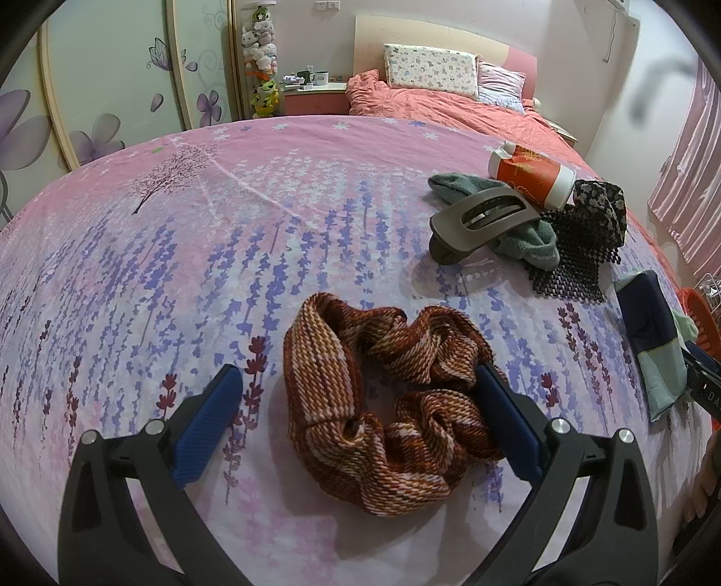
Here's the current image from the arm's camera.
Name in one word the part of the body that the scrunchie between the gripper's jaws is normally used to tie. Hair
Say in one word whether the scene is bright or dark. Bright
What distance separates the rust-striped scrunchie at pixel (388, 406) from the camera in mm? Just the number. 109
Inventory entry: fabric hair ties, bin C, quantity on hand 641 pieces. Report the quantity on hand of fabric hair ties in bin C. The quantity on hand is 641 pieces.
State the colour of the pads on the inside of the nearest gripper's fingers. The pads are dark blue.
